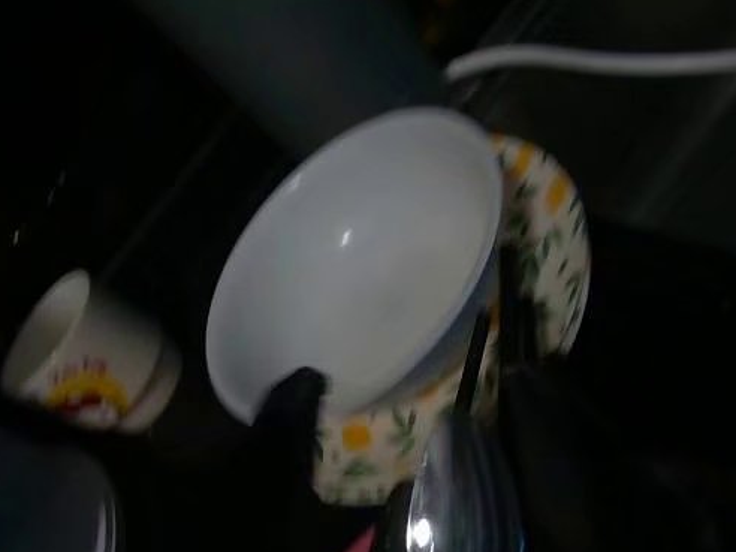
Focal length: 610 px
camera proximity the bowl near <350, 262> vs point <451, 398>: point <451, 398>
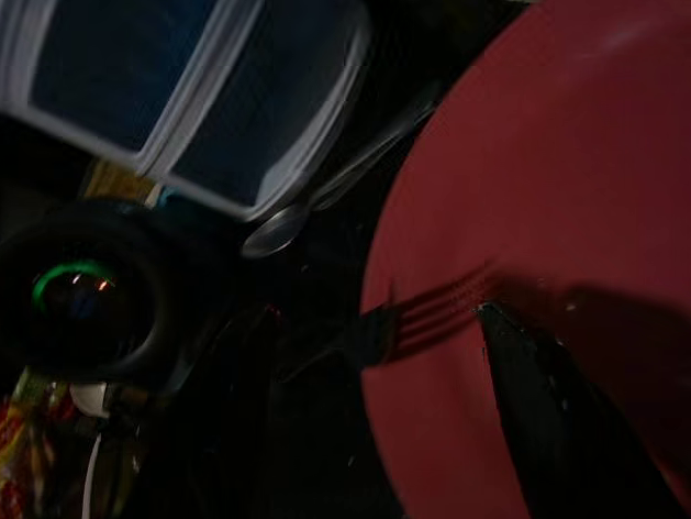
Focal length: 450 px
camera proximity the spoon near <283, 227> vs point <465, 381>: point <465, 381>
